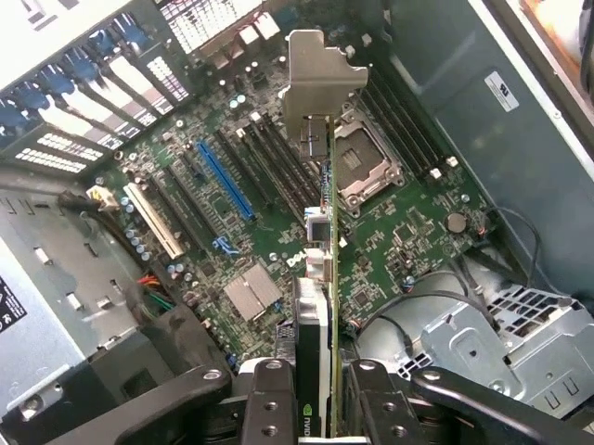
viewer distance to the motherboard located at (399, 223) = 37.1 centimetres
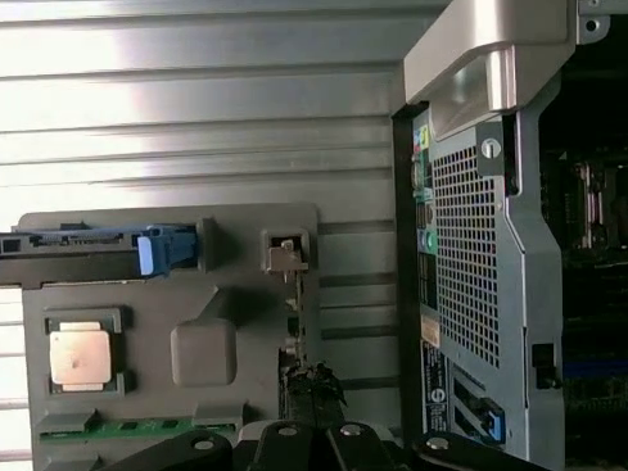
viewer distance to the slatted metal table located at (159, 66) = 36.8 centimetres
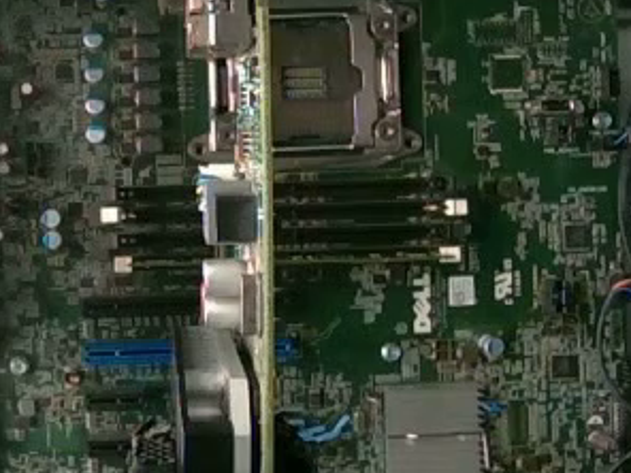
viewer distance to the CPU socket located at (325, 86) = 37.3 centimetres
